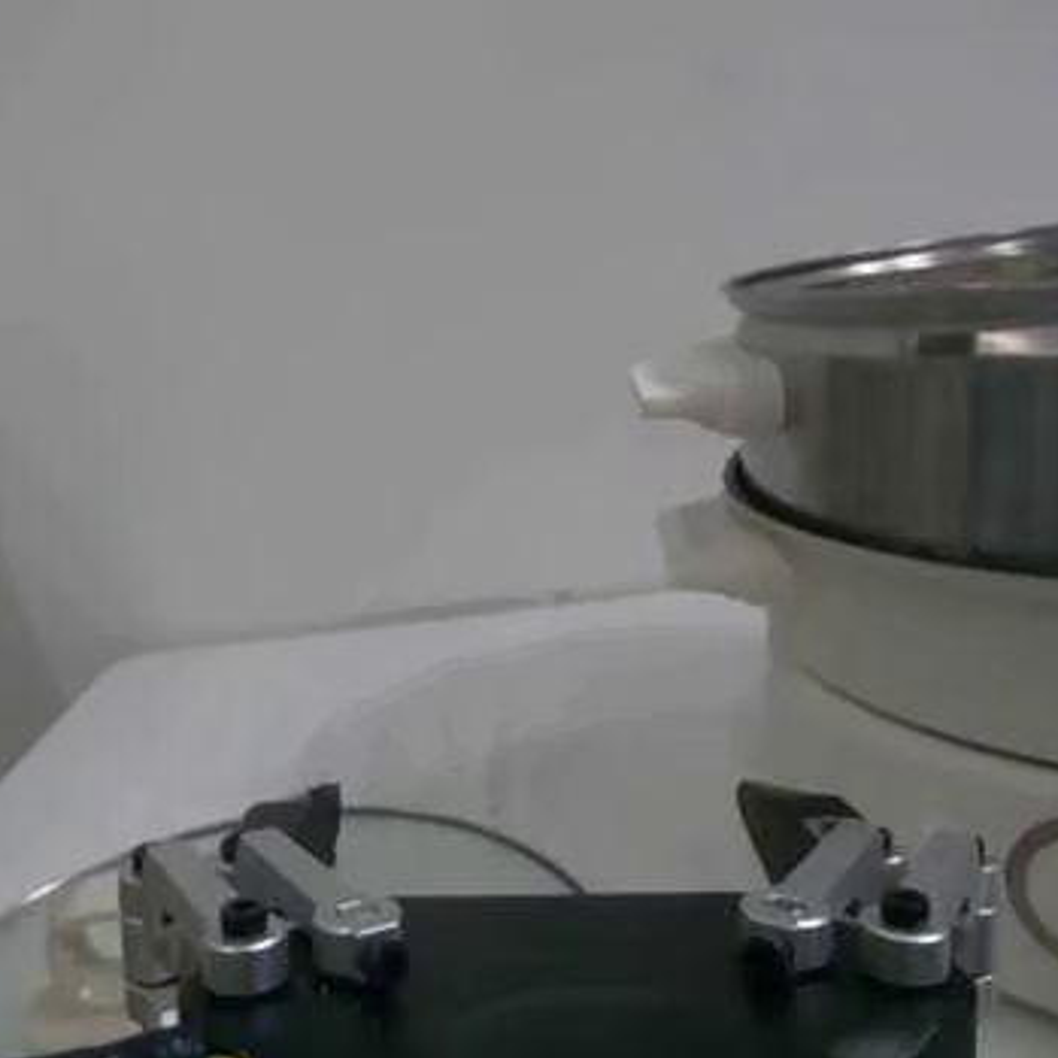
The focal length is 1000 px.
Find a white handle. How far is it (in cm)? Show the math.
Pixel: (713, 389)
Edge pixels: (632, 388), (783, 388)
Size in the image = 783 - 632 = 151 px
Physical size ≈ 4.9 cm
Distance from the camera = focal length × physical size / size in the image = 1000 × 4.9 / 151 = 32.5 cm
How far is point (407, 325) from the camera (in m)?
0.644
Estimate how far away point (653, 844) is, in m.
0.414
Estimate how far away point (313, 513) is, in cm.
68.4
